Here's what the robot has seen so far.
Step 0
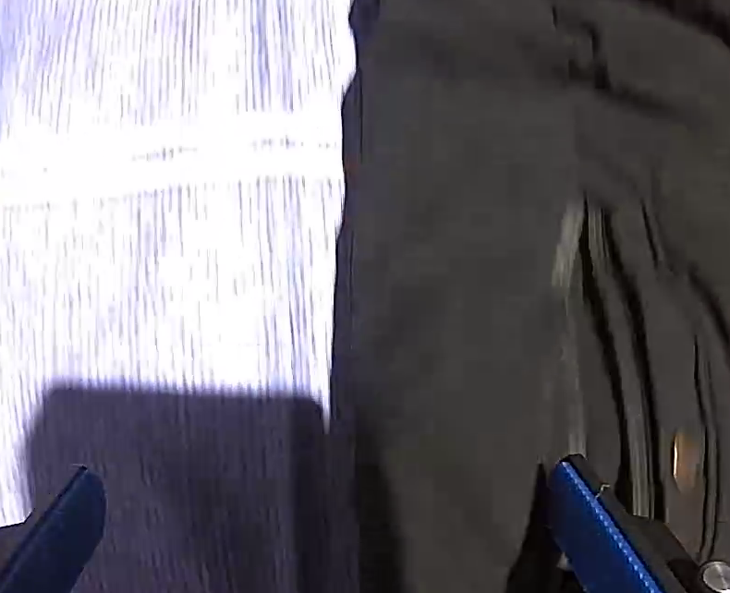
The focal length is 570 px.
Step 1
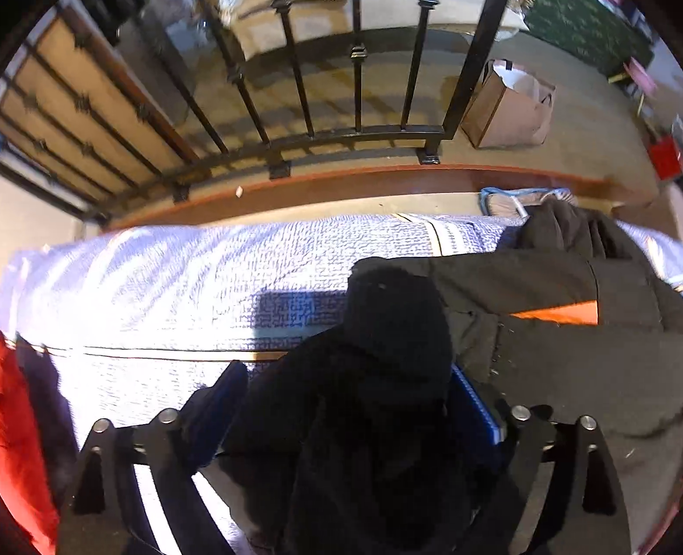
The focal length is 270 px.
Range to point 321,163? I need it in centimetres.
72.4cm
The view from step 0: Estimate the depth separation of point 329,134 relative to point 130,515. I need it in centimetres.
3.4cm
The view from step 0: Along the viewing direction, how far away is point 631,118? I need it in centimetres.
17.6cm
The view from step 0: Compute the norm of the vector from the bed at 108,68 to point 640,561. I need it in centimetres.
20.7cm
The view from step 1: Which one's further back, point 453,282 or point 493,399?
Point 453,282
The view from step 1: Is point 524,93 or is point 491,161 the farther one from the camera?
Point 491,161
